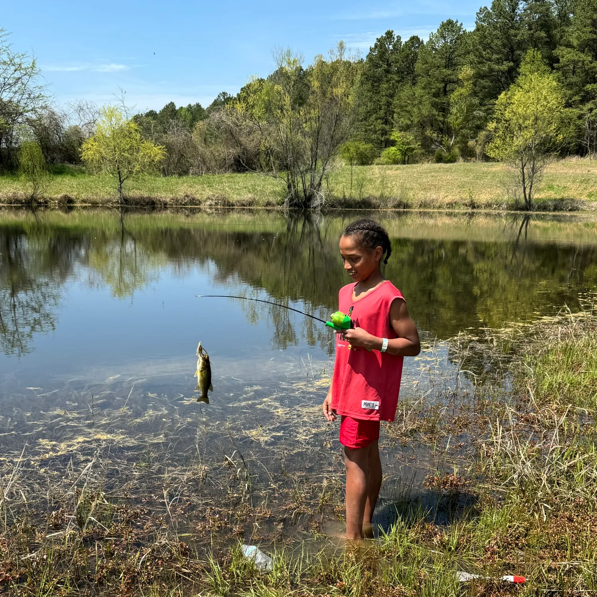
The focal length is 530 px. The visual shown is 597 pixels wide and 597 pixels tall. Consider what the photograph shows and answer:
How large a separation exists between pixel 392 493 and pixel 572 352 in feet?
12.6

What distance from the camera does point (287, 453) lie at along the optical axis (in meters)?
4.55

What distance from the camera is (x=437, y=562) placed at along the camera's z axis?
2955mm

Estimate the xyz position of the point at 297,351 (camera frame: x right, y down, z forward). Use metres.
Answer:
(-0.01, 0.76, 7.66)

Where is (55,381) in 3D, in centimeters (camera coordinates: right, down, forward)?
(-287, 98, 630)

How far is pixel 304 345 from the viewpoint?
26.2ft

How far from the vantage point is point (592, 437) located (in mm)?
4512

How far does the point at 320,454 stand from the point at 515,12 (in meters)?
70.9

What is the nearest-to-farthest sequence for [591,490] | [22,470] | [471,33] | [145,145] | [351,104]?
[591,490]
[22,470]
[351,104]
[145,145]
[471,33]

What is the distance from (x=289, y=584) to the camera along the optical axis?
2.87 m

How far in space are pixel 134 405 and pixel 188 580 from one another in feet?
9.46

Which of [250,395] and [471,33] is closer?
[250,395]

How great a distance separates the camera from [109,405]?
18.4ft

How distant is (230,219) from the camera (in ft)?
96.8

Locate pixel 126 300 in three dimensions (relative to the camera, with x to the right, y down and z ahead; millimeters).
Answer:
(-3632, 46, 11297)

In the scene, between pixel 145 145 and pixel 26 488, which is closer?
pixel 26 488

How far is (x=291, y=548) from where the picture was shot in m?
3.29

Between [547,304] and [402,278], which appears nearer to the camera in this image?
[547,304]

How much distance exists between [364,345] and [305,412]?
2.71 m

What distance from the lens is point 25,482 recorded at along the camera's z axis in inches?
157

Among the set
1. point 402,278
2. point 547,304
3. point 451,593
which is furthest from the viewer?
point 402,278

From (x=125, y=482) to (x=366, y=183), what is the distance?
130ft

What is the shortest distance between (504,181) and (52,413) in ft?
133
